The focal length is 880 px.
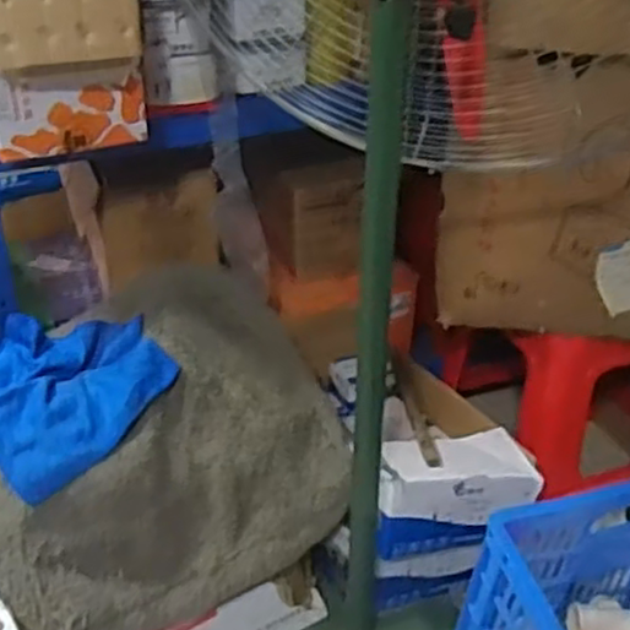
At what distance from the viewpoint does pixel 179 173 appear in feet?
4.605

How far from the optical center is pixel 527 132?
1116 millimetres

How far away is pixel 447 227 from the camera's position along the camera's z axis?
135.8 cm

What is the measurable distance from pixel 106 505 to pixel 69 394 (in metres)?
0.163

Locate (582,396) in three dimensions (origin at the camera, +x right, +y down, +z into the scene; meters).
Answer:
(0.423, 0.128, 1.432)

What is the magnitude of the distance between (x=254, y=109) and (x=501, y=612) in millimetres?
767

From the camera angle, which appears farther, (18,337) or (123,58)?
(18,337)

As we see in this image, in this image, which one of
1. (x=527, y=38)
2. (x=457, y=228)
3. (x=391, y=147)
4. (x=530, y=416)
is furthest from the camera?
(x=530, y=416)

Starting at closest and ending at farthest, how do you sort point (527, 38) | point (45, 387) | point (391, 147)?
point (391, 147) < point (527, 38) < point (45, 387)

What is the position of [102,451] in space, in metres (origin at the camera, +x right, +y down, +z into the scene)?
(-0.281, 0.180, 1.151)

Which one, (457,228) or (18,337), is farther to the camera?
(457,228)

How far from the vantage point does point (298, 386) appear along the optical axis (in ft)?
4.369

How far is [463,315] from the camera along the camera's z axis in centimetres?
140.2

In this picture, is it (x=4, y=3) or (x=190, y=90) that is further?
(x=190, y=90)

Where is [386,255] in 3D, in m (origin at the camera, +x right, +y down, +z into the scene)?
(0.079, -0.066, 0.984)

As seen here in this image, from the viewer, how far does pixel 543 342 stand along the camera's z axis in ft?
4.728

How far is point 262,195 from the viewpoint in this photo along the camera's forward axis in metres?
1.577

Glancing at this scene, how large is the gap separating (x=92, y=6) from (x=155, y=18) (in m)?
0.178

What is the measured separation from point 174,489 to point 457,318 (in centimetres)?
53.1

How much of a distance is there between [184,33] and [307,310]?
58.2 centimetres

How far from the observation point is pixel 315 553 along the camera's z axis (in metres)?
1.439

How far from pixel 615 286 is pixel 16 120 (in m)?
0.863

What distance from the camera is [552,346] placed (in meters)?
1.425
